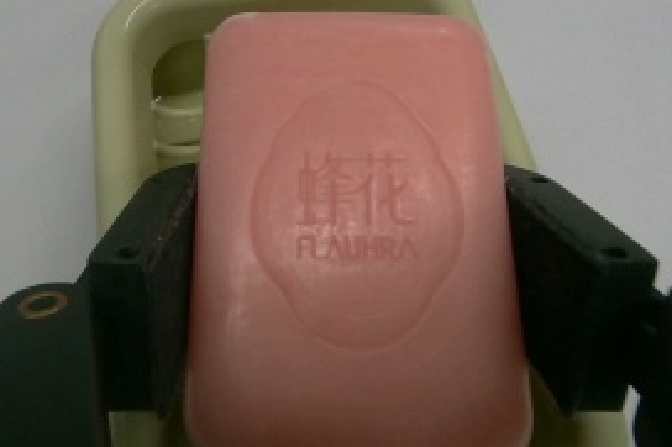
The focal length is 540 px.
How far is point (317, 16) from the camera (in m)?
0.09
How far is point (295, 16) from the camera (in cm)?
9.1
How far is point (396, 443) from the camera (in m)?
0.07
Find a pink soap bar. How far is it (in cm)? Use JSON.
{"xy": [357, 361], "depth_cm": 7.4}
